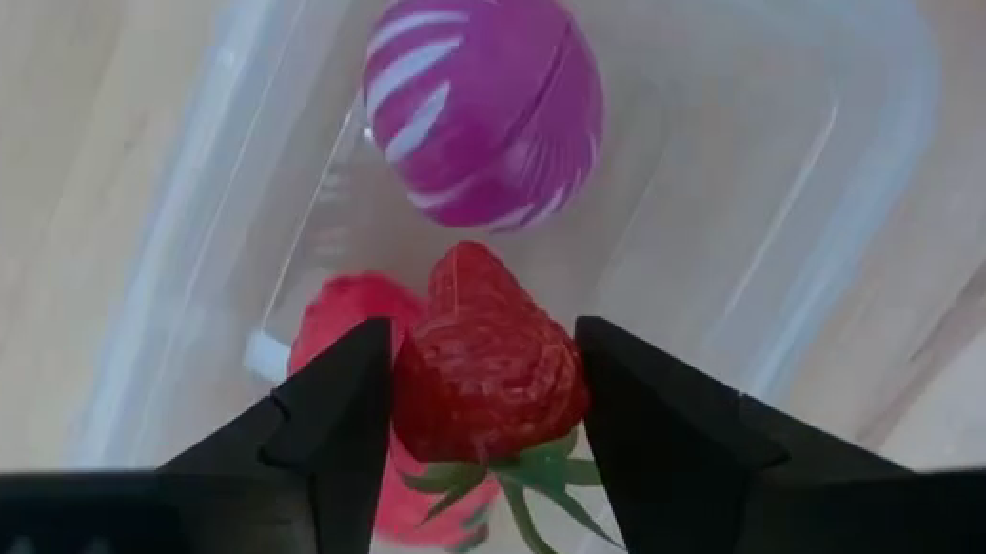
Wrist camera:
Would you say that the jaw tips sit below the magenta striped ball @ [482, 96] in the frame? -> yes
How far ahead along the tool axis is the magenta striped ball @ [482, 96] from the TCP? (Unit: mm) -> 19 millimetres
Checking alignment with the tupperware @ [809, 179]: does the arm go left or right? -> right
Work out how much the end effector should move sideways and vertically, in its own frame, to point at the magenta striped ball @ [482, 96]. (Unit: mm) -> left 1 millimetre and up 42 millimetres
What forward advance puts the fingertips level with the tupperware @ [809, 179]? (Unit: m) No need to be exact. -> 0.06 metres
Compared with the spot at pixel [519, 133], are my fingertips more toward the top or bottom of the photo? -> bottom
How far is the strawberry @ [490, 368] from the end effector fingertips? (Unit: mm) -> 20 millimetres
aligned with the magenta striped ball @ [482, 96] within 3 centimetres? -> no
